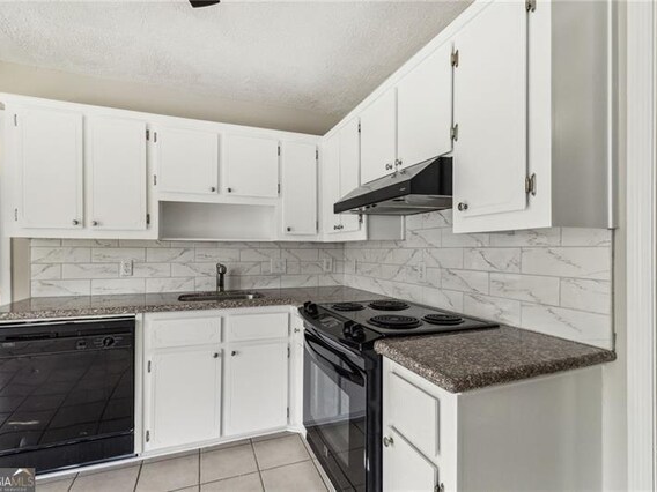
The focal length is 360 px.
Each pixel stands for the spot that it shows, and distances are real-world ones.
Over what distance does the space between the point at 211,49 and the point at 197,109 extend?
724mm

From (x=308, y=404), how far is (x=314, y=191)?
156 cm

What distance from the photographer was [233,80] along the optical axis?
262cm

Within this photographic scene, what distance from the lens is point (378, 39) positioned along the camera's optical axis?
2086mm

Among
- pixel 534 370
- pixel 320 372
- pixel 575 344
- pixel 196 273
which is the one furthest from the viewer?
pixel 196 273

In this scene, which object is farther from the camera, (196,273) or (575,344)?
(196,273)

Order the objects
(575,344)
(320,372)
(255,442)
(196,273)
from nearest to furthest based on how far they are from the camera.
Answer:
(575,344) → (320,372) → (255,442) → (196,273)

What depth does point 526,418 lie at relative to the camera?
1.12 m

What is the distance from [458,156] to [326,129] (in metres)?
2.03

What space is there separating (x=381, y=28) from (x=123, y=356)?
236cm

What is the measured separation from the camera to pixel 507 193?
4.06ft

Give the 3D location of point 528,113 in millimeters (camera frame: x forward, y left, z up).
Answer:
(1161, -656, 435)

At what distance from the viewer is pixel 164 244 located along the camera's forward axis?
272 centimetres

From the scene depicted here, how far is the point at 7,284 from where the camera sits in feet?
7.67

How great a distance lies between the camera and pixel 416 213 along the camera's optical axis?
2.24 metres

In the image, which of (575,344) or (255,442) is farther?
(255,442)

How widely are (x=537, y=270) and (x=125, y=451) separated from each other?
2402 millimetres

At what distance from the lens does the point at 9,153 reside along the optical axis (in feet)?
7.09

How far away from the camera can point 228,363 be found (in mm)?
2282

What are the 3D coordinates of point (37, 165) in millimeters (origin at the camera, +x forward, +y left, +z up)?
(2199, 1777, 491)

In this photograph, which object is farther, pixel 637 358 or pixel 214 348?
pixel 214 348

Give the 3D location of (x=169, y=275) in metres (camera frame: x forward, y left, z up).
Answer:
(2.73, 1.21, -0.23)

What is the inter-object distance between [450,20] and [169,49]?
1.68m
